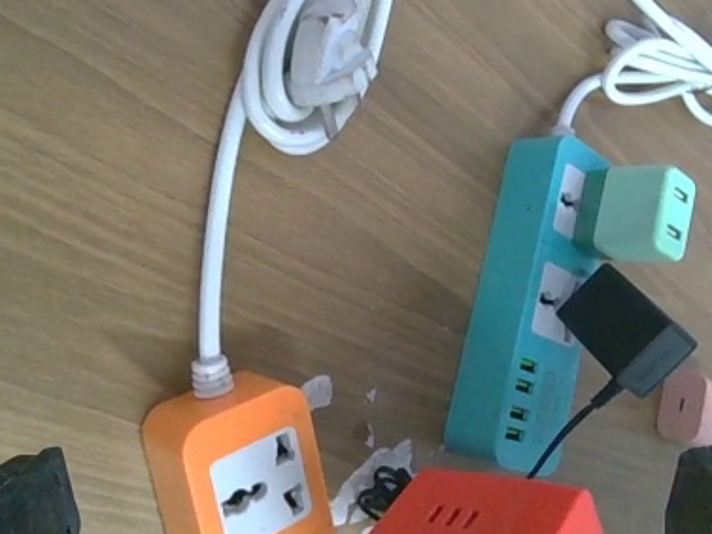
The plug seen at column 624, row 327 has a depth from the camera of 31.5 centimetres.
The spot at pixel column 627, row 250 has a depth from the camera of 33.3 centimetres.
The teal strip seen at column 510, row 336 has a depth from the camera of 33.4 centimetres.
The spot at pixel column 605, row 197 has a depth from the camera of 34.5 centimetres.
